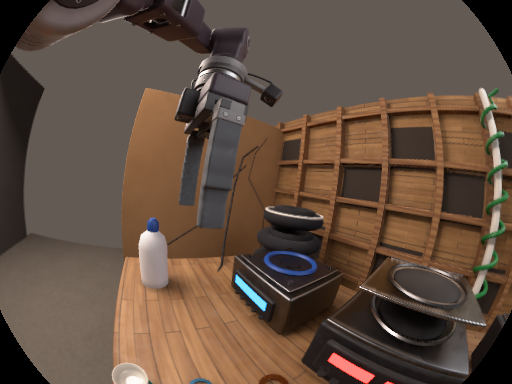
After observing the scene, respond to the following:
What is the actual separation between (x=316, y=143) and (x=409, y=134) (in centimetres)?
108.7

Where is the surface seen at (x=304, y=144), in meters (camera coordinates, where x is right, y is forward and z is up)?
(0.579, 1.917, 0.567)

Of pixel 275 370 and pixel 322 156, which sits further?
pixel 322 156

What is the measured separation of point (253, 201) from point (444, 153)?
84.61 inches

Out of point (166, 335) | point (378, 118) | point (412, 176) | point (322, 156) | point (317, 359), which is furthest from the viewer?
point (322, 156)

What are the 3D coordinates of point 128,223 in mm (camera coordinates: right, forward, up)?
(-1290, 1361, -319)

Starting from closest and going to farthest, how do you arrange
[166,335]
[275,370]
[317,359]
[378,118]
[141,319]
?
[317,359] → [275,370] → [166,335] → [141,319] → [378,118]

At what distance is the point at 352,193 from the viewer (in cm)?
145.8

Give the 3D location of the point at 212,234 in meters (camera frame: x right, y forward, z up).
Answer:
(-0.509, 1.902, -0.498)

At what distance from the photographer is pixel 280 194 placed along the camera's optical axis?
2.326 m

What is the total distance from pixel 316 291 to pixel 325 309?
25.0 cm

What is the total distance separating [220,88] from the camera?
0.474 feet

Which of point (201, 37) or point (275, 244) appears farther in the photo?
point (275, 244)

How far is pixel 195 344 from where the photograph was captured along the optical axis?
38.8cm

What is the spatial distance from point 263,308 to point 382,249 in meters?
1.139

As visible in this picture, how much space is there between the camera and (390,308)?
12.28 inches

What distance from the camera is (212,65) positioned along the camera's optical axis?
16.5cm

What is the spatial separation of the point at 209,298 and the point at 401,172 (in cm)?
164.3

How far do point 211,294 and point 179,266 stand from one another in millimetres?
332

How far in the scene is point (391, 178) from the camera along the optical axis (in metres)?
1.135

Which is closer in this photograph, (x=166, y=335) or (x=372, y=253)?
(x=166, y=335)

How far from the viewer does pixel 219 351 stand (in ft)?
1.250

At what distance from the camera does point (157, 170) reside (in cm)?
149.8
